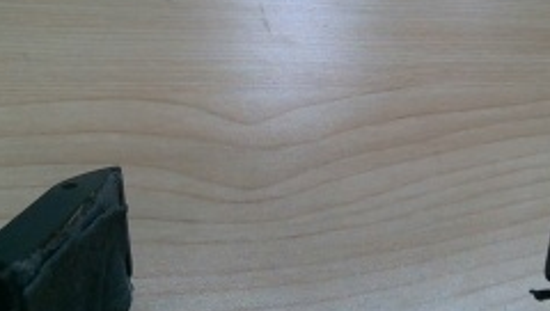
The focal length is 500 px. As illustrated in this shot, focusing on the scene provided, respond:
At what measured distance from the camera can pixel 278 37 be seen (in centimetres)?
17.9

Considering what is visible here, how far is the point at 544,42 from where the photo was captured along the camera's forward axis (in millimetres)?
203

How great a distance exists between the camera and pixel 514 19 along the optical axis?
21.1cm

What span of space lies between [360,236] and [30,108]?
9.8 cm

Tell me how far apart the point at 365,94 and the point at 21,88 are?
10.5 centimetres

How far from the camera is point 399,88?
0.558 ft

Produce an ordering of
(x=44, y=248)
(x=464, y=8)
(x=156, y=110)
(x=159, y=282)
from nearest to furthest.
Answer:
(x=44, y=248) → (x=159, y=282) → (x=156, y=110) → (x=464, y=8)

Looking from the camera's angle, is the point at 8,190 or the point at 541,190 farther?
the point at 541,190

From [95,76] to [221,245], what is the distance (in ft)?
0.228

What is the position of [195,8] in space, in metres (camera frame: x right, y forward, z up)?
(-0.028, 0.183, 0.053)

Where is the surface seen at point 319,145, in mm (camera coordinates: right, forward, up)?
(13, 147, 3)

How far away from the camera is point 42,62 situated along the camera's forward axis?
0.153 m

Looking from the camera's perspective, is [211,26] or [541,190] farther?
[211,26]

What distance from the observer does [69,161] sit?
131mm

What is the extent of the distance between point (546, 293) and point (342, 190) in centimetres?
5.8

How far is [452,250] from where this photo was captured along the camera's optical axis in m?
0.129

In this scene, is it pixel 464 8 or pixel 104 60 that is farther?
pixel 464 8

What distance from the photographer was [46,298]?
2.53 inches

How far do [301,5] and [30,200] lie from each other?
0.122 meters

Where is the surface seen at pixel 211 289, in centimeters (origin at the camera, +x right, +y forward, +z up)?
(-1.4, 11.3, -3.1)

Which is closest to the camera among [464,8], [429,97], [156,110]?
[156,110]

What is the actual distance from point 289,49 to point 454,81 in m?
0.060

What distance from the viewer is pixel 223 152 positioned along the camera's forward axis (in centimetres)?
14.0
